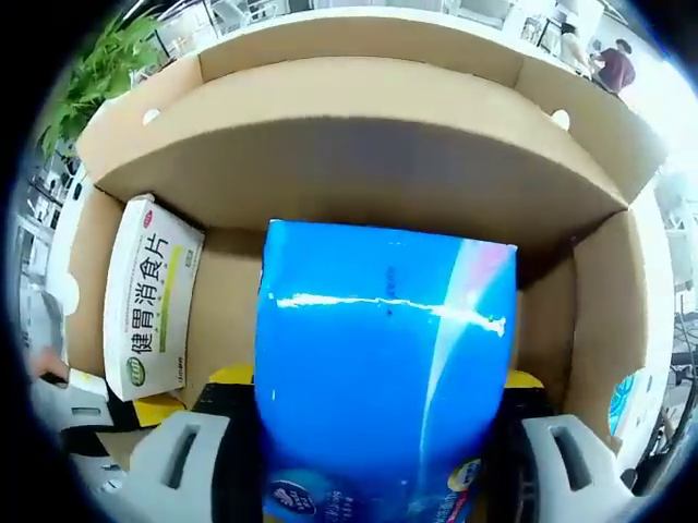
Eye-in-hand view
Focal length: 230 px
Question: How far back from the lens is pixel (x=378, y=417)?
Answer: Approximately 6 centimetres.

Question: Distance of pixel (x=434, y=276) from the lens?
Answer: Approximately 7 centimetres.

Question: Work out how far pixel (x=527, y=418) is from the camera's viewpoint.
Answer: Approximately 5 centimetres.

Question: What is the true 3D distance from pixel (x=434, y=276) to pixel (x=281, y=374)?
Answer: Approximately 6 centimetres.

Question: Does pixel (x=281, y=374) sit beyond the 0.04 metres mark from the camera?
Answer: Yep.

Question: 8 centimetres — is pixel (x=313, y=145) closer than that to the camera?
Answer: Yep.

